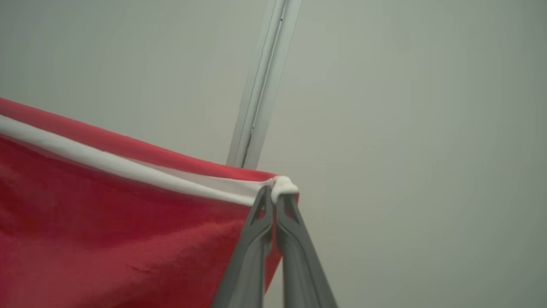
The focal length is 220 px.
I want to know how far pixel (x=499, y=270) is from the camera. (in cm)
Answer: Approximately 38.9 centimetres.
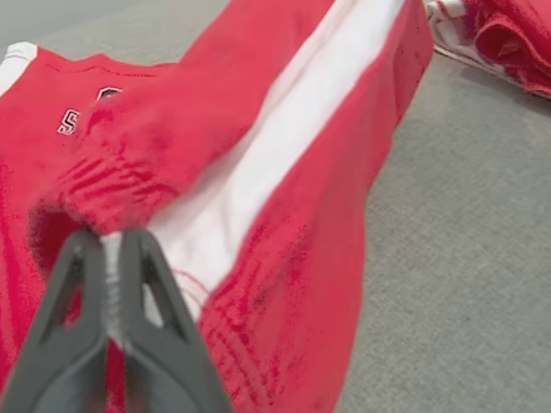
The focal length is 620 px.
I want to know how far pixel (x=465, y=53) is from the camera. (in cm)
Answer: Approximately 47.1 centimetres.
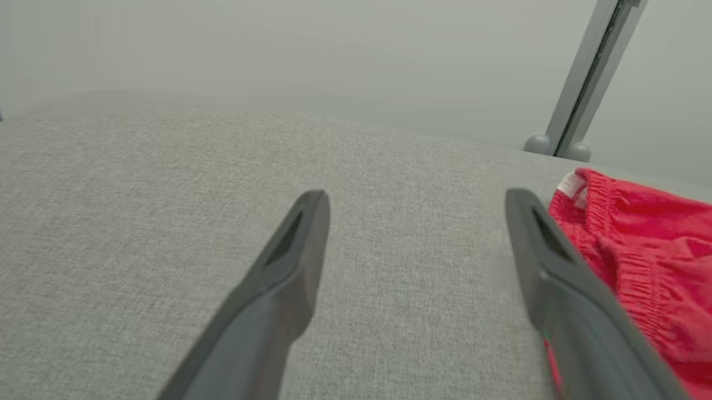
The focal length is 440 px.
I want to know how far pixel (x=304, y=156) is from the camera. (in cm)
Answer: Approximately 34.0 centimetres.
